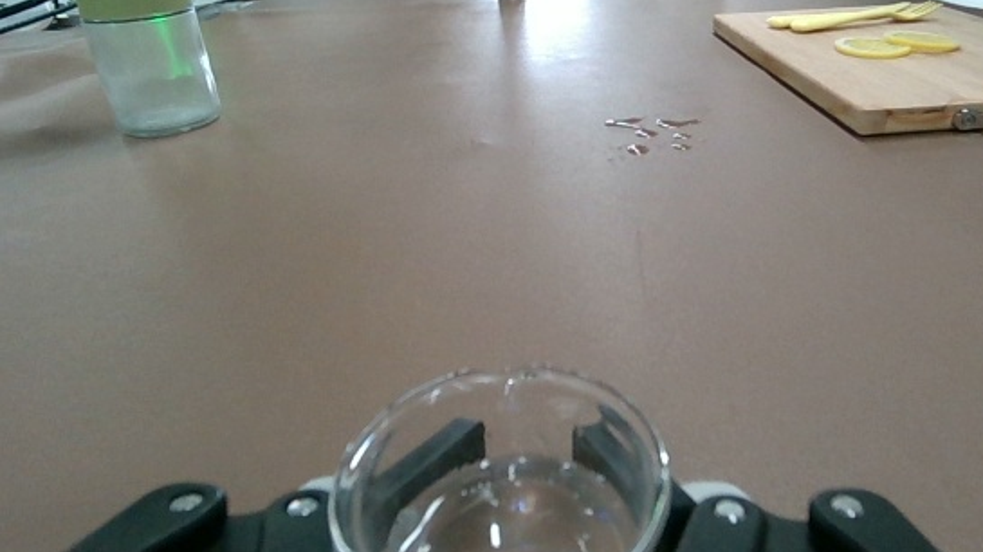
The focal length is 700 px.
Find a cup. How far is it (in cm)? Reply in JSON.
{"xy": [502, 495], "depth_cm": 14.9}
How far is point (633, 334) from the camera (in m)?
0.259
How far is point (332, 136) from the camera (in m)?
0.483
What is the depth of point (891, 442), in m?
0.205
